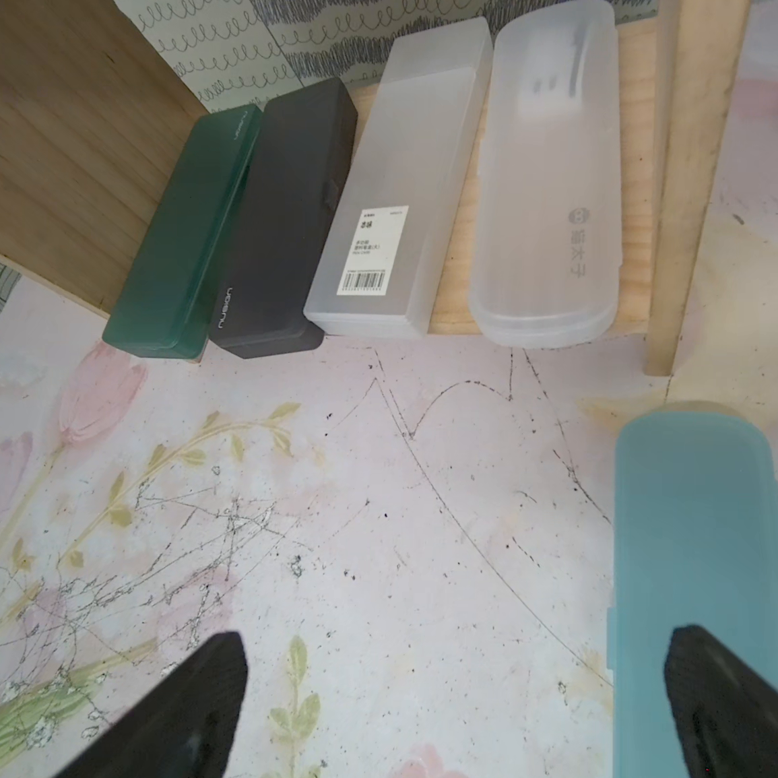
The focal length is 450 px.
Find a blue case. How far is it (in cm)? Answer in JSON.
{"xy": [702, 568], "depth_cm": 21.7}
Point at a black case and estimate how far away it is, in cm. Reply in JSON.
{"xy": [306, 124], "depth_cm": 32.0}
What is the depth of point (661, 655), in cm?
21.1
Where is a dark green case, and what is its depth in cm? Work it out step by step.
Pixel: (163, 307)
Edges: (146, 356), (247, 105)
Span in the image = √((247 − 146)² + (356 − 105)²) = 271 px
Real span ≈ 19.9 cm
Distance from the camera = focal length × real span / span in the image = 450 × 19.9 / 271 = 33.0 cm
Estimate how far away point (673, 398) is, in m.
0.27
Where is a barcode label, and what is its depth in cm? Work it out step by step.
Pixel: (378, 231)
Edges: (360, 295), (384, 207)
Span in the image = √((384 − 360)² + (295 − 207)²) = 91 px
Real span ≈ 5.4 cm
Distance from the camera = focal length × real span / span in the image = 450 × 5.4 / 91 = 26.7 cm
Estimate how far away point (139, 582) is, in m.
0.35
